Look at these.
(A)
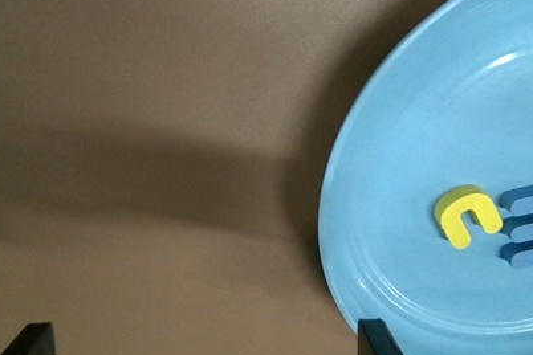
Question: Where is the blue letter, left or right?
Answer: right

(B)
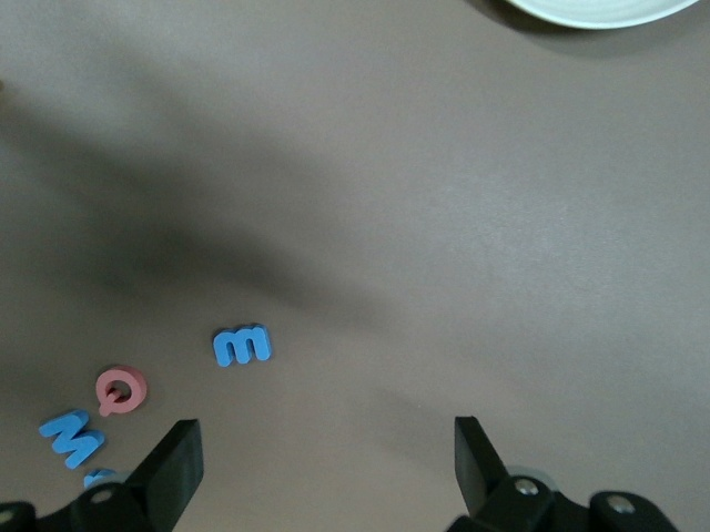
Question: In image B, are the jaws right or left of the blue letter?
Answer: right

